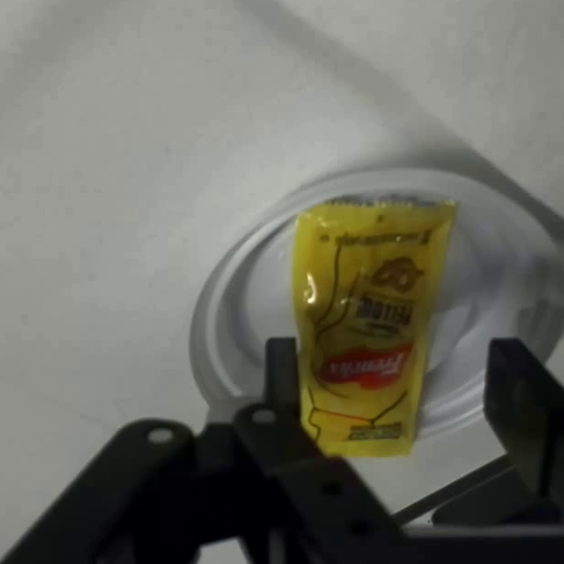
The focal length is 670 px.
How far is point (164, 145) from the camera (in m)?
0.143
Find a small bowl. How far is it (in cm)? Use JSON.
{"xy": [513, 279], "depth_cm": 17.9}
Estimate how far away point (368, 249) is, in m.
0.160
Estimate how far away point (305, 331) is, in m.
0.173
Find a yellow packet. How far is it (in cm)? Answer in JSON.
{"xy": [372, 311], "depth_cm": 16.8}
